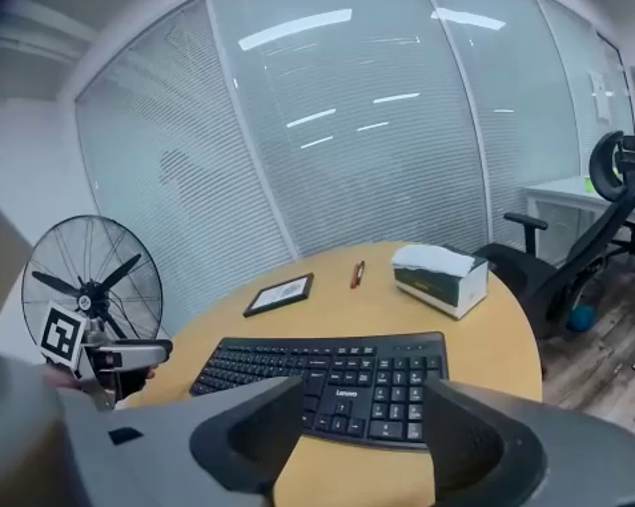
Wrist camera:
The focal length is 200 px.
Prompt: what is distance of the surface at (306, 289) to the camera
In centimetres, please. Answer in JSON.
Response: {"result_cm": 54.1}

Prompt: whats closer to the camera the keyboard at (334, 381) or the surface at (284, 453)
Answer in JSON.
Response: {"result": "surface at (284, 453)"}

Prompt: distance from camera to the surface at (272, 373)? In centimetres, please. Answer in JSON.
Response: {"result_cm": 26.2}

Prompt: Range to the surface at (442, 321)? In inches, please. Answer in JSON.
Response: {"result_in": 10.3}

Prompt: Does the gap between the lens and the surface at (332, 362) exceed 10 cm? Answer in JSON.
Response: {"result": true}

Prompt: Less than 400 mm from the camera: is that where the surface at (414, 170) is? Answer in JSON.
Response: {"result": false}

